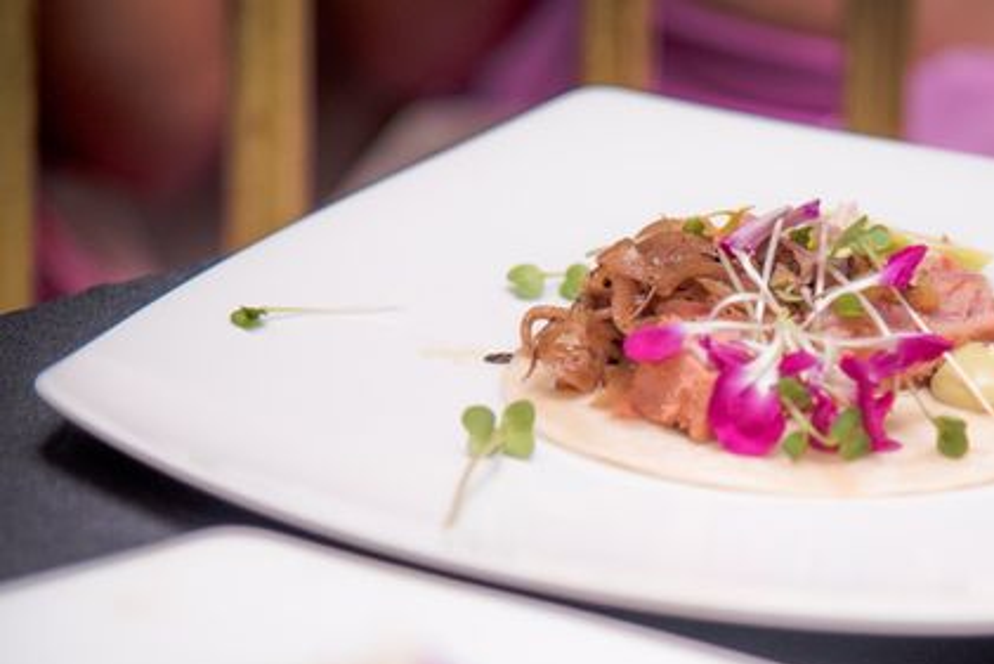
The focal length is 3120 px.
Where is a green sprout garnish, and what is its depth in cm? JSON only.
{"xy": [494, 443], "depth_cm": 60.5}
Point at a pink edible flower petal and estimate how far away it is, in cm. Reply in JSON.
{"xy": [742, 402], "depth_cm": 62.4}
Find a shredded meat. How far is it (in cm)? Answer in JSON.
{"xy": [695, 289], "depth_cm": 67.4}
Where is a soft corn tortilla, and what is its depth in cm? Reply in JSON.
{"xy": [834, 473], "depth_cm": 61.2}
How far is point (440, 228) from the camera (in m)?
0.72
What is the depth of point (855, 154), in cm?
78.7
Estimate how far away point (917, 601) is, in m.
0.53
